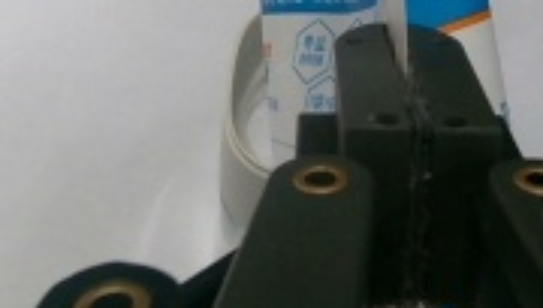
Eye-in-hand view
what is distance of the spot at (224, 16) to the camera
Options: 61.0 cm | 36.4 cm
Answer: 36.4 cm
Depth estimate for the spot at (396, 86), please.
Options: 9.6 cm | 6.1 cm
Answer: 9.6 cm
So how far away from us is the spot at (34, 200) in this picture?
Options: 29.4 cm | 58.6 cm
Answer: 29.4 cm
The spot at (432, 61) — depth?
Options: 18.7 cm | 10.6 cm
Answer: 10.6 cm
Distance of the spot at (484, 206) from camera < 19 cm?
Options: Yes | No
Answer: Yes
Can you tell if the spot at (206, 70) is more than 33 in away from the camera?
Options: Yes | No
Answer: No
